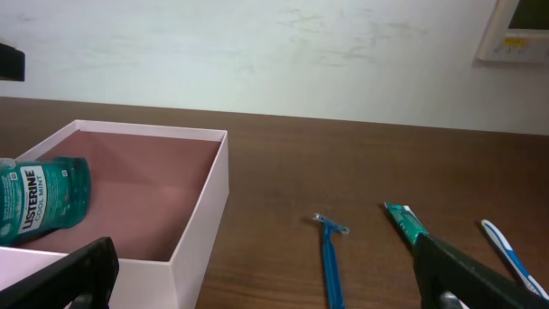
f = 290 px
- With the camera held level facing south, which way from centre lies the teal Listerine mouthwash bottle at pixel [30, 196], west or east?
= east
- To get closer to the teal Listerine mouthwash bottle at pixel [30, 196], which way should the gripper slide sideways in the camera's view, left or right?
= left
